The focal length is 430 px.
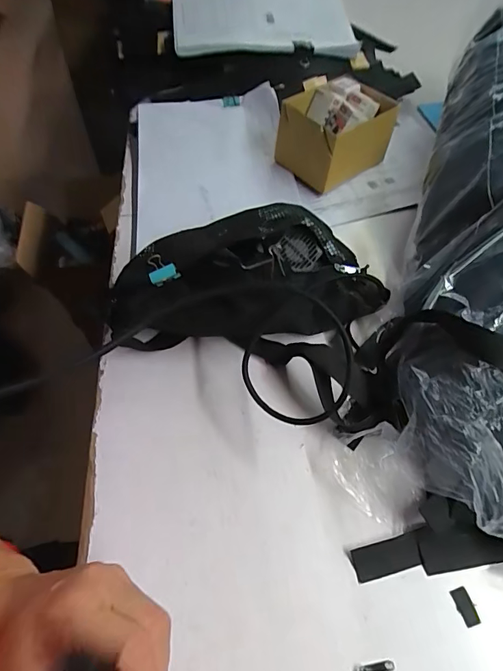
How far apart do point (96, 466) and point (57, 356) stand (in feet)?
3.768

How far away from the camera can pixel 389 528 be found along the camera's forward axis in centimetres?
35.7

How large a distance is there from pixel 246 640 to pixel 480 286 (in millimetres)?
344

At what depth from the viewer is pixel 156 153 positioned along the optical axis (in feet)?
2.008

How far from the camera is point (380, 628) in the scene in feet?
1.051

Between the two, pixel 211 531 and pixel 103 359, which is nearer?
pixel 211 531

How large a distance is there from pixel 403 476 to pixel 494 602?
108 millimetres

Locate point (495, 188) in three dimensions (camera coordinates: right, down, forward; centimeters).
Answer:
(22.3, -13.5, 39.2)

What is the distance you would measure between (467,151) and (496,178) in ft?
0.192

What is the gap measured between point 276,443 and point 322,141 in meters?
0.380

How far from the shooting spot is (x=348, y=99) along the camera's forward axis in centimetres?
56.8

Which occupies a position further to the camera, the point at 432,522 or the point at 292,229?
the point at 292,229

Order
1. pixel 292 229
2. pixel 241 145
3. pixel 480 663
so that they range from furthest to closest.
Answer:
pixel 241 145
pixel 292 229
pixel 480 663

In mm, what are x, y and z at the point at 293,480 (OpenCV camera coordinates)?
(38, 128, 380)

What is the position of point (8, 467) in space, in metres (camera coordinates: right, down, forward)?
(-0.587, 0.320, 1.032)

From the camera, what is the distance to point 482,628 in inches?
12.69

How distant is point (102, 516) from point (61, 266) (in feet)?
2.666

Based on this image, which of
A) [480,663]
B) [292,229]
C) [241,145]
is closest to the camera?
[480,663]

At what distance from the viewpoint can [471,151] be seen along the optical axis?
1.405 feet

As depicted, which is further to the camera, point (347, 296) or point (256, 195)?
point (256, 195)

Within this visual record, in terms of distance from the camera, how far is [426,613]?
0.328 metres

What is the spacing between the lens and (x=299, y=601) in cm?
33.1

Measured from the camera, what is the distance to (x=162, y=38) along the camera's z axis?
714 millimetres
